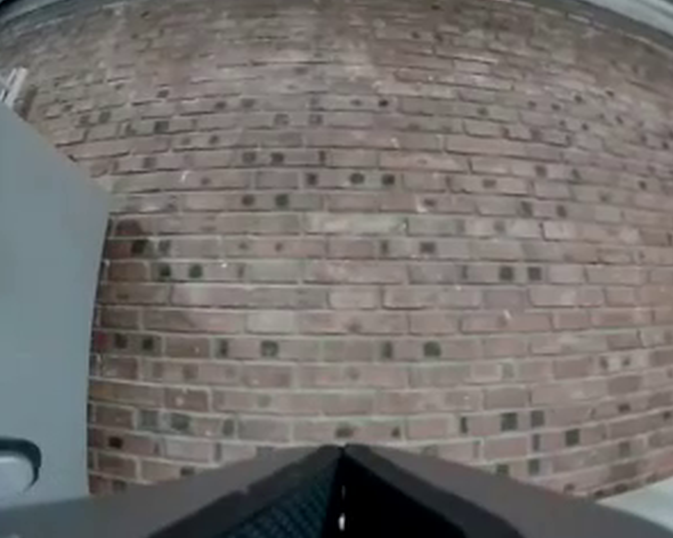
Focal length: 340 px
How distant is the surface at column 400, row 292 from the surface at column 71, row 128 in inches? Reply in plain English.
I get 42.4in.
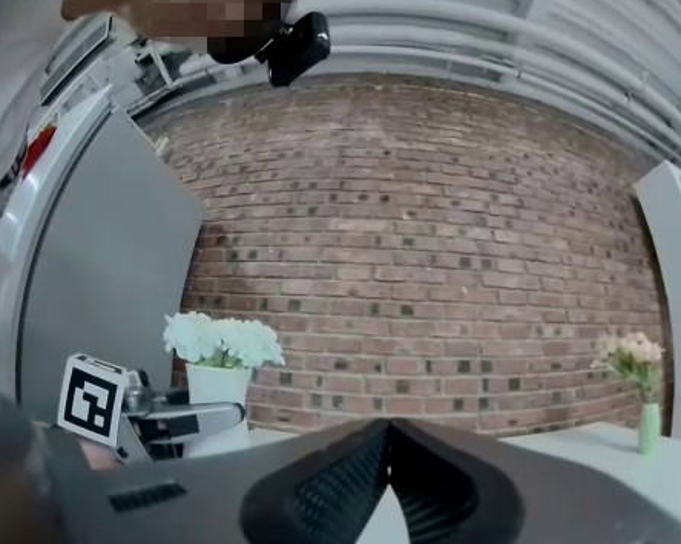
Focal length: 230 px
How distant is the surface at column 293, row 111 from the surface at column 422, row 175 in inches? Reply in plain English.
I get 30.1in.
